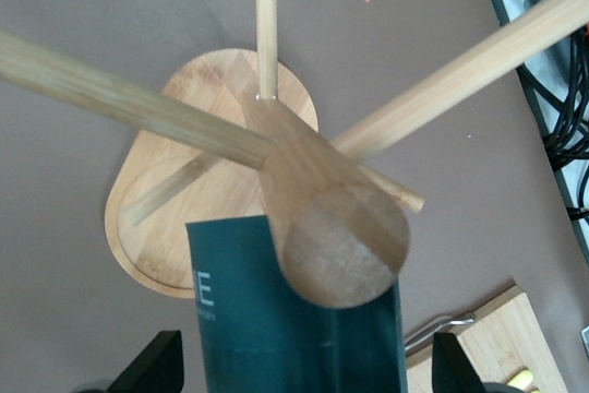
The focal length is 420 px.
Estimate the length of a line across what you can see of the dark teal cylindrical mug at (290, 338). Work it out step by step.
Real span ≈ 6.2 cm
Endpoints: (203, 347), (401, 328)
Apparent span = √((401 − 203)² + (347 − 328)²) = 199 px
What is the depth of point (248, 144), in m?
0.11
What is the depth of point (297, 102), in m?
0.34
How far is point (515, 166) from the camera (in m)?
0.42
